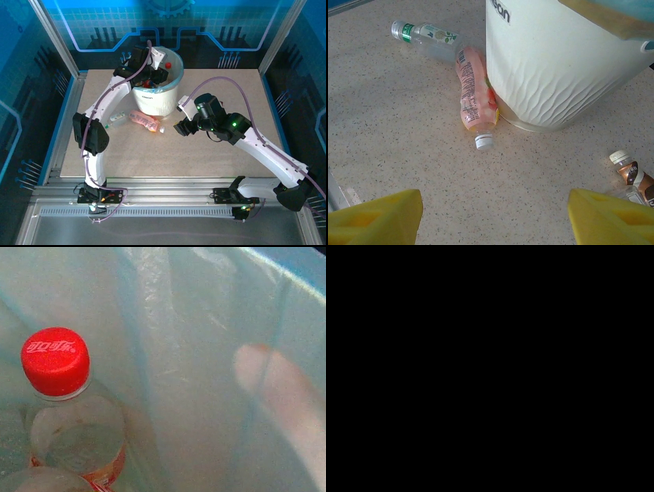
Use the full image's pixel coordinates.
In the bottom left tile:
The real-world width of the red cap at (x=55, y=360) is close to 0.029 m.
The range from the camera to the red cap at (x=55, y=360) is 0.134 m.
